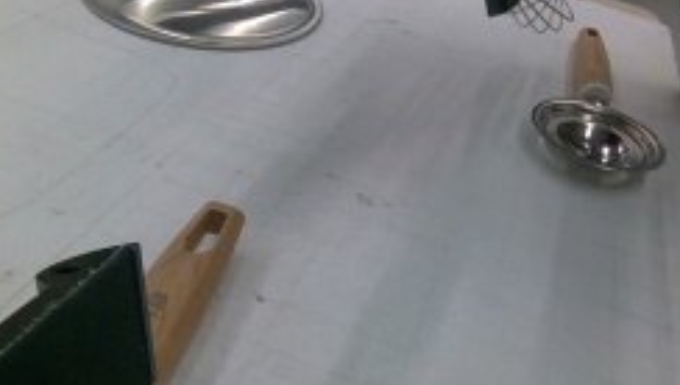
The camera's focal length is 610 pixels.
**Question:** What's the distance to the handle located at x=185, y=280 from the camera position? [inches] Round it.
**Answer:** Somewhere near 8 inches.

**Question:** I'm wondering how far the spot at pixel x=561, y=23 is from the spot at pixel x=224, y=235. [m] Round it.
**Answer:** 0.38 meters

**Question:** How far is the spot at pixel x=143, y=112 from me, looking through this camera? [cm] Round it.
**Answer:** Maybe 29 centimeters.

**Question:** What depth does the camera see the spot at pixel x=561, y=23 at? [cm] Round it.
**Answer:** It's roughly 48 centimeters from the lens.

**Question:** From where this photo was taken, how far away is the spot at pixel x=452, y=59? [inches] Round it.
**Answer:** 16 inches.

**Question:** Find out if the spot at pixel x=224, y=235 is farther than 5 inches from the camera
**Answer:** Yes.

